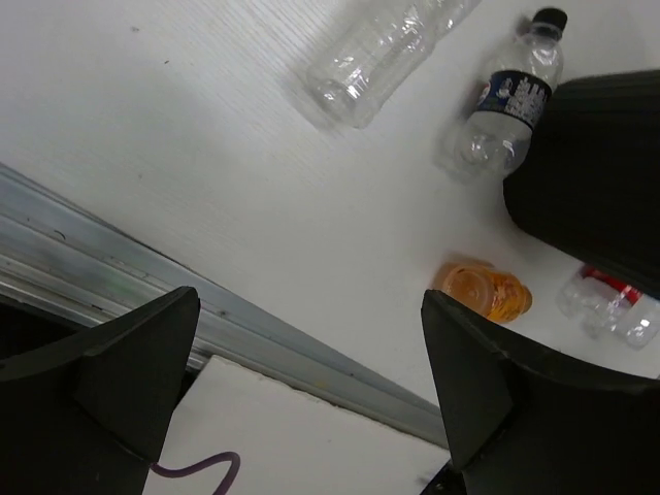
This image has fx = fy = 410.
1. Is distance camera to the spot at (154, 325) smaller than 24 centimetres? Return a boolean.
True
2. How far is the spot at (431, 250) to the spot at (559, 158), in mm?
151 millimetres
